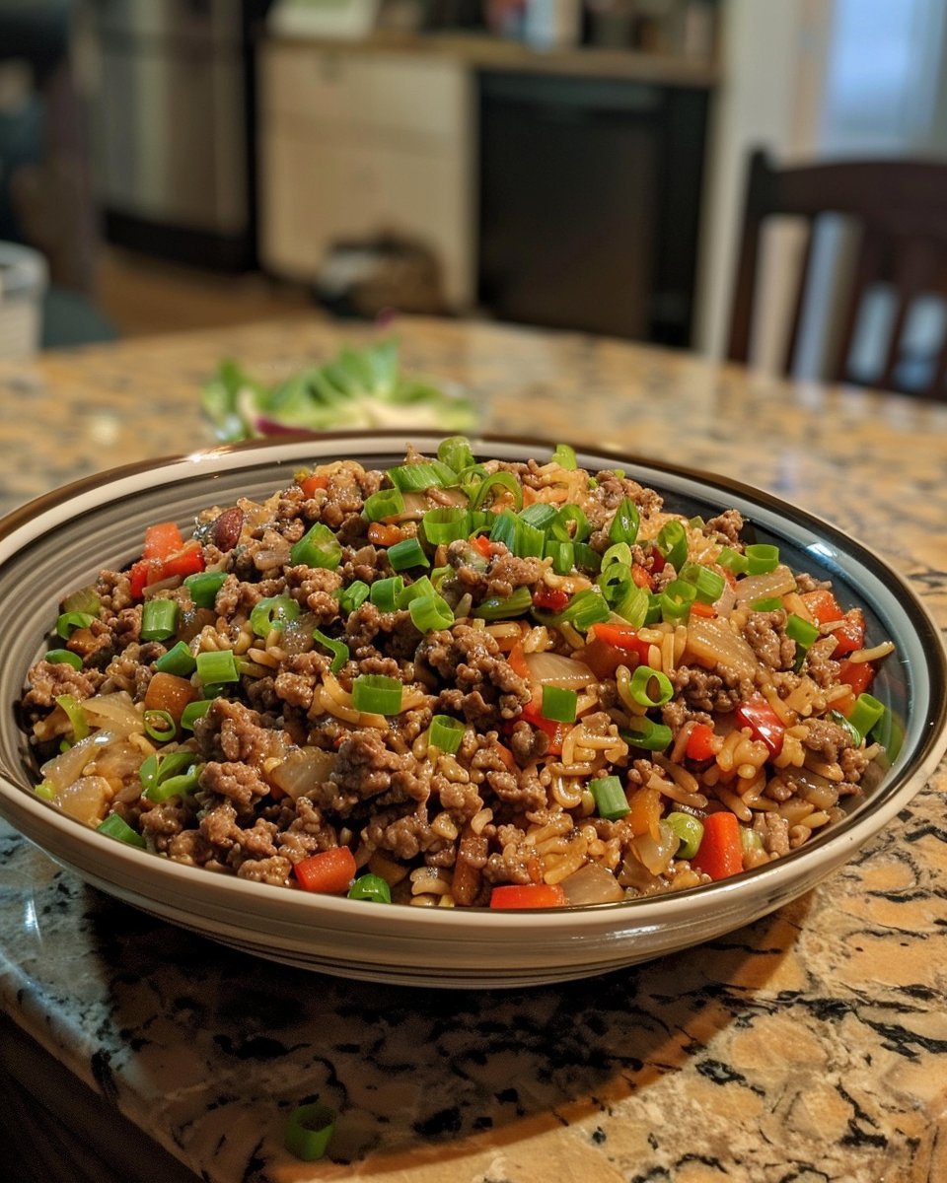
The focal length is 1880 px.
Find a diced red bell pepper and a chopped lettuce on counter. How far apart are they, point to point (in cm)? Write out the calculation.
Diced red bell pepper: pixel (528, 895), depth ≈ 51.5 cm
Chopped lettuce on counter: pixel (331, 398), depth ≈ 89.7 cm
Offset in the image plane ≈ 19.3 cm
Depth offset = 89.7 − 51.5 = 38.2 cm
Total distance = √(offset in the image plane² + depth offset²) = √(19.3² + 38.2²) = 42.8 cm
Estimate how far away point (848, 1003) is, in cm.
52.6
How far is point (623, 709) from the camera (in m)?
0.550
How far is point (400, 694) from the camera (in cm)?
53.1
